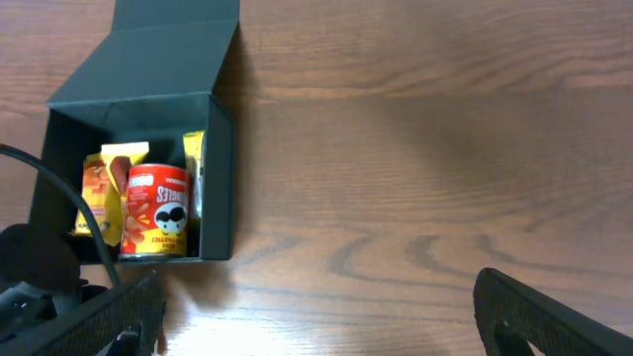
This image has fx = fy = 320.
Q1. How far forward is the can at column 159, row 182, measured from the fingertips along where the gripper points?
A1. 0.244 metres

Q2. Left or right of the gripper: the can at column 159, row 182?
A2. Left

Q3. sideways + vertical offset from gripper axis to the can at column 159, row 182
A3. Left: 0.171 metres / down: 0.081 metres

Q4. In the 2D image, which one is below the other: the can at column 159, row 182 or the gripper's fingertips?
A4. The gripper's fingertips

